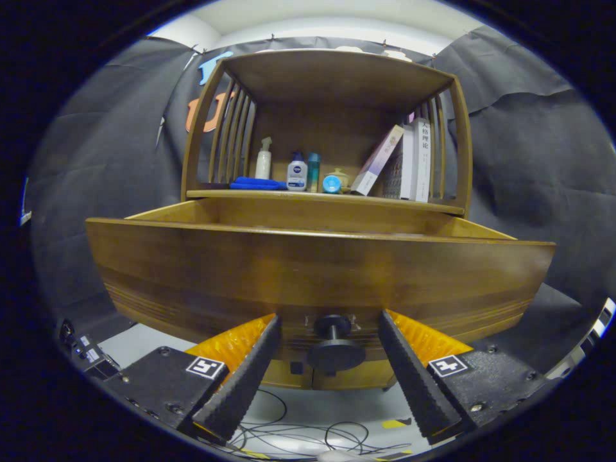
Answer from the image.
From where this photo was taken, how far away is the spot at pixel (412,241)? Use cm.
12.0

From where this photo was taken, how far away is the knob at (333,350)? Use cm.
10.5

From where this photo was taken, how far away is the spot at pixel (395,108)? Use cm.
52.5

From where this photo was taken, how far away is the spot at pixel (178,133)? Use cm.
90.8

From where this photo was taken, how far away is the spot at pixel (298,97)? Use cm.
53.3

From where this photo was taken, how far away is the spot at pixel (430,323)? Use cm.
14.0

